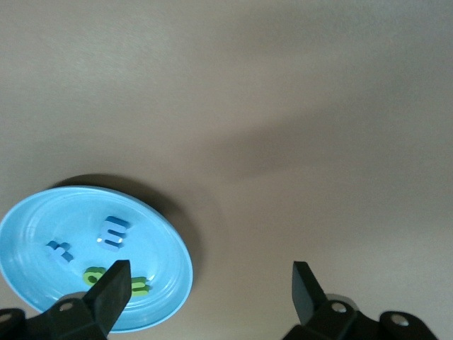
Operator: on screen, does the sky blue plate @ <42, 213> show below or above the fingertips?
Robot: above
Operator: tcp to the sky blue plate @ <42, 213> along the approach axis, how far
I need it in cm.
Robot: 11.3
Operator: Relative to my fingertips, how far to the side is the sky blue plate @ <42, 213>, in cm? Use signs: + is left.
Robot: +17.9
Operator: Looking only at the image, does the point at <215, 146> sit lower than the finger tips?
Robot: no
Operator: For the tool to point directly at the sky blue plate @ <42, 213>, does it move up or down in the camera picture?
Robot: up
